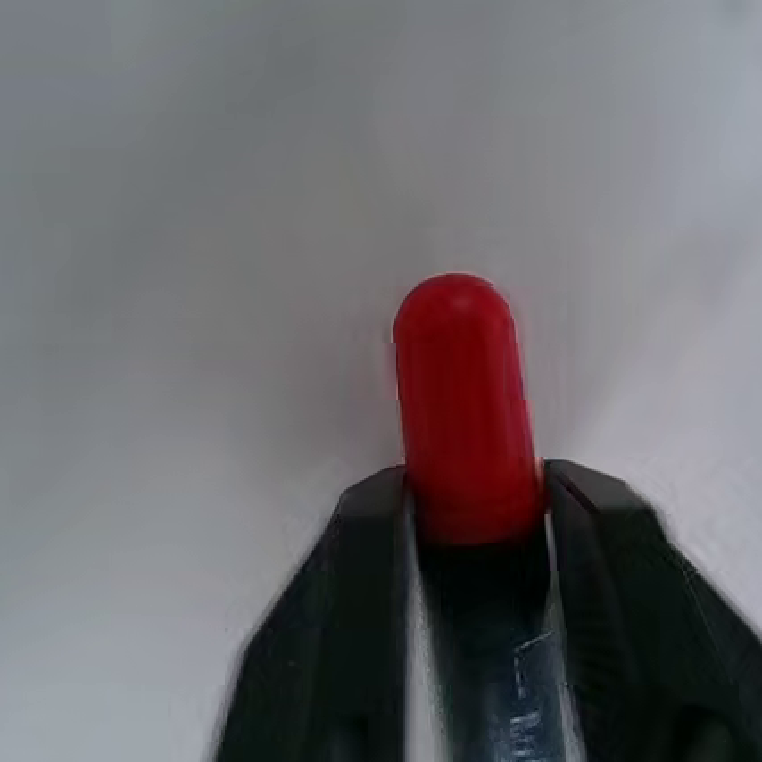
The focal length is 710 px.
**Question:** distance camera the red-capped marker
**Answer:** 87 mm

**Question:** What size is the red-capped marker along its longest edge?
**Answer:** 33 mm

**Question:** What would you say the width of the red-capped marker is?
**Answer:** 16 mm

